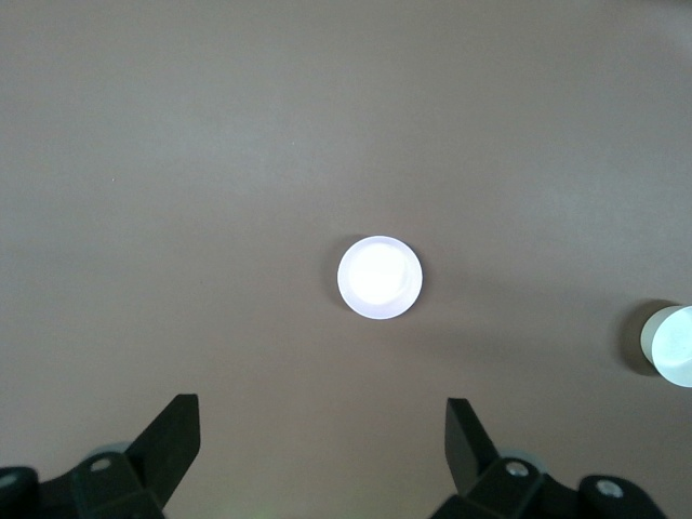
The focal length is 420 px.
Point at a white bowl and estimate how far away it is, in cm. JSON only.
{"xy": [381, 275], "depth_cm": 63.8}
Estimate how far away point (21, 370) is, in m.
0.701
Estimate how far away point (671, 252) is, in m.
0.606
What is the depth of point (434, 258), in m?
0.632
